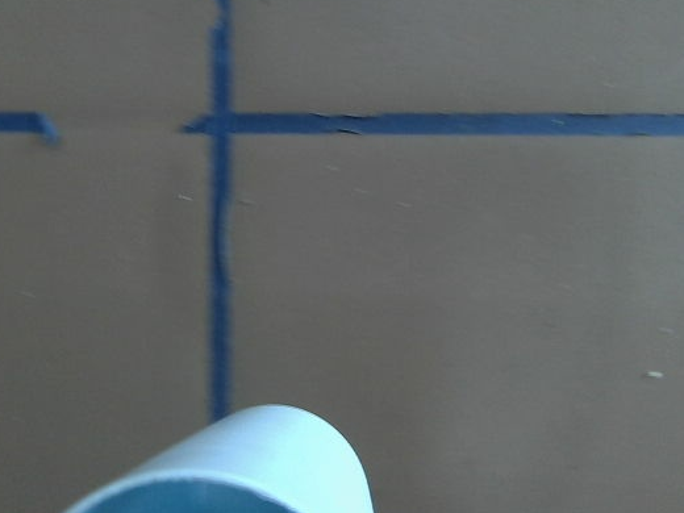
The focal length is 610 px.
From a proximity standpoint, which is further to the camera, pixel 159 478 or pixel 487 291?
pixel 487 291

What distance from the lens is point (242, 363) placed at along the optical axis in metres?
0.276

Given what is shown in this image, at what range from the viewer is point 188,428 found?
0.279 m

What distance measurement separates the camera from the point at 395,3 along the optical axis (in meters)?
0.266

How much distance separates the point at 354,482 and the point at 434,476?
11.0cm

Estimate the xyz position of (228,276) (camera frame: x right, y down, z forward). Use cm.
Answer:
(-5.2, 0.9, 27.5)

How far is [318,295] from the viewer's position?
0.273 metres

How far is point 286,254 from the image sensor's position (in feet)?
0.896

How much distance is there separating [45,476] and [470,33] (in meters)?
0.281

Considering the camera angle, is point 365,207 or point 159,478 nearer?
point 159,478

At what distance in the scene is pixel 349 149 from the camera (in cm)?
27.0

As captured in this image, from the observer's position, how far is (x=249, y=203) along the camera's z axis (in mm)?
273

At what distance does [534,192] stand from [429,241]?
0.050m

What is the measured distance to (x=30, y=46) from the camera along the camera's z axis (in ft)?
0.902

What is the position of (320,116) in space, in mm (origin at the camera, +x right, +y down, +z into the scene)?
(-10, -63, 270)

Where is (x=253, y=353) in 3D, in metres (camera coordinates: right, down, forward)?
(-0.040, 0.044, 0.276)

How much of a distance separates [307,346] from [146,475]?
5.23 inches

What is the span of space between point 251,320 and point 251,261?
27mm

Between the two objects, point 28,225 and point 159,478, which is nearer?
point 159,478

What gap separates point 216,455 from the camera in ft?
0.496

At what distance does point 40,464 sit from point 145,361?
7.2cm
